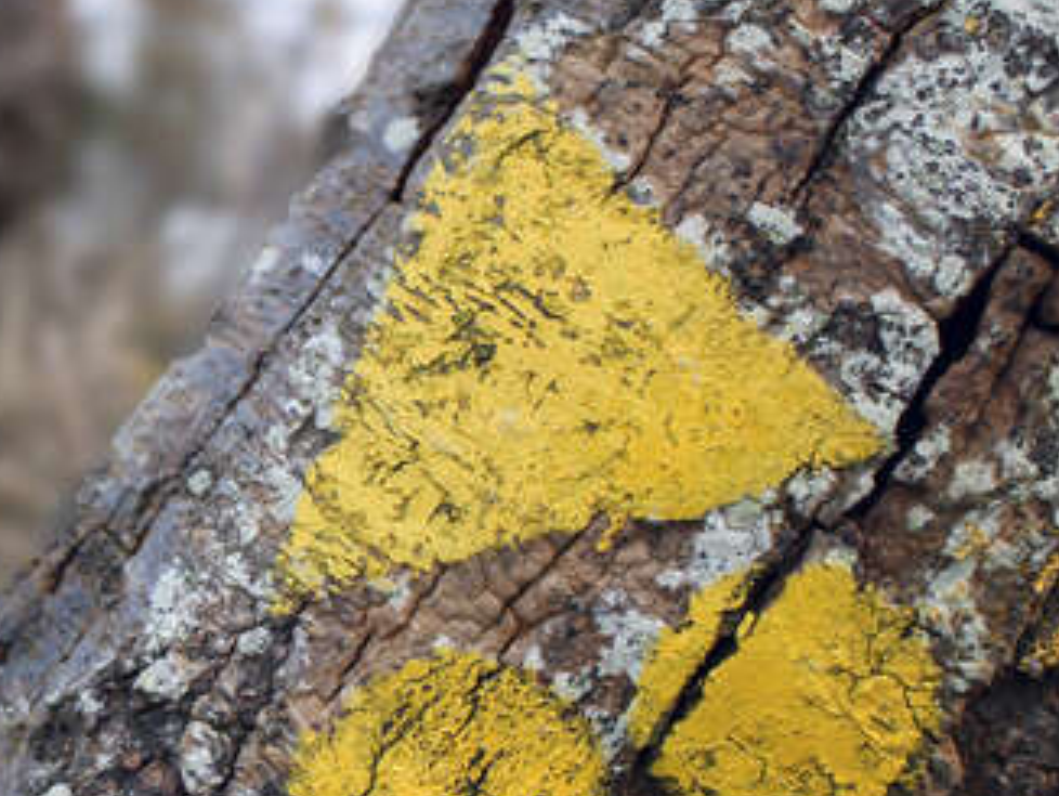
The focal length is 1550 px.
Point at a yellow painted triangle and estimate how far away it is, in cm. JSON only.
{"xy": [547, 375], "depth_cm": 26.0}
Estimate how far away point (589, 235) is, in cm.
26.1
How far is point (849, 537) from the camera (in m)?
0.25
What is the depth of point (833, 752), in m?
0.26
